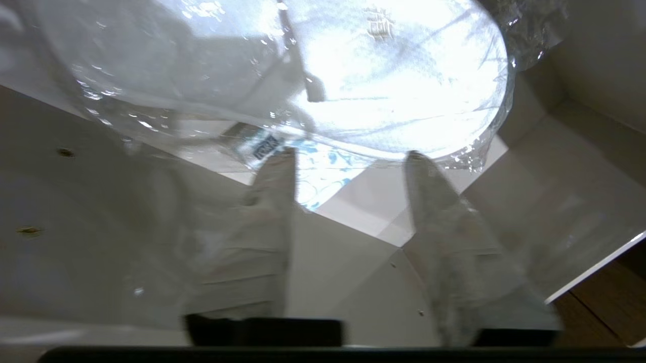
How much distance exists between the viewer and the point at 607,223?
0.939 ft

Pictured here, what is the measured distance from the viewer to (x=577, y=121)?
1.091ft

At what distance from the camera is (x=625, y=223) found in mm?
277

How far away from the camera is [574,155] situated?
1.066 ft

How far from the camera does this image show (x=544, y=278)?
0.309 meters

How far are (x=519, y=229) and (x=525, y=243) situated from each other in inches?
0.65

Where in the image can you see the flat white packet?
[323,171]

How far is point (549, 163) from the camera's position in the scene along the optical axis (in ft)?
1.116

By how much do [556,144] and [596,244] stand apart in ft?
0.360

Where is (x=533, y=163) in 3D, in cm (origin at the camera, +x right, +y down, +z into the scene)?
(23.1, -2.0, 35.2)

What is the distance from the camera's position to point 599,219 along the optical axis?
29.2cm

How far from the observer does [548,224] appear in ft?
1.056

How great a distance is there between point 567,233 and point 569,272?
0.037 metres

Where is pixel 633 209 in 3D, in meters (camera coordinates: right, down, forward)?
(0.269, 0.024, 0.277)
